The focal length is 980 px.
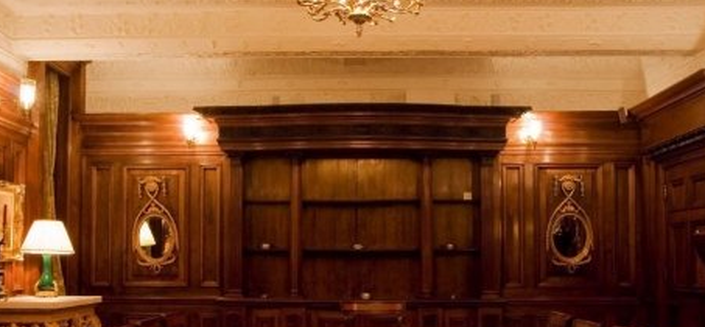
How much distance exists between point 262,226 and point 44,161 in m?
2.20

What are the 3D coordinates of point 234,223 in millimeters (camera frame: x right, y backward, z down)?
(-1145, -9422, 580)

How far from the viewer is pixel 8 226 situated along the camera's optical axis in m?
8.04

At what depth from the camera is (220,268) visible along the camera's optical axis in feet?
31.6

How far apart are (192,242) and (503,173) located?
10.5 ft

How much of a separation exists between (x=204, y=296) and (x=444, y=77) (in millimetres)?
3333

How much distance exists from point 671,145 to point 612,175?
1.15 metres

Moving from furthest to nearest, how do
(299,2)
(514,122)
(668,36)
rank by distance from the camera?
(514,122) > (668,36) > (299,2)

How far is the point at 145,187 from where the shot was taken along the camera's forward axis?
9.84m

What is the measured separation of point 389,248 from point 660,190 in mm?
2631

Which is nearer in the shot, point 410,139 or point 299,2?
point 299,2

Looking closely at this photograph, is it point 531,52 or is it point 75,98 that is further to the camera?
point 75,98

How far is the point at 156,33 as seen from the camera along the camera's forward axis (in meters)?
8.20

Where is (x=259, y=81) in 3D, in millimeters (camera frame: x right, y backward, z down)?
(-982, -10257, -859)

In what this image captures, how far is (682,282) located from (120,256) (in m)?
5.38

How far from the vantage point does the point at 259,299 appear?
360 inches

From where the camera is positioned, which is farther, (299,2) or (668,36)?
(668,36)

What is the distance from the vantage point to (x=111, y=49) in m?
8.23

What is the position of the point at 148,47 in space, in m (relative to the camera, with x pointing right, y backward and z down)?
(-1.72, -8.20, -0.98)

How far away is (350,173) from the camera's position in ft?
32.0

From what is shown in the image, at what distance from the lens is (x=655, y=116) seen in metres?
9.18

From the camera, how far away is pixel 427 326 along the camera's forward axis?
30.0ft

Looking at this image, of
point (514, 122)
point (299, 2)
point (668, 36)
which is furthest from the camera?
point (514, 122)
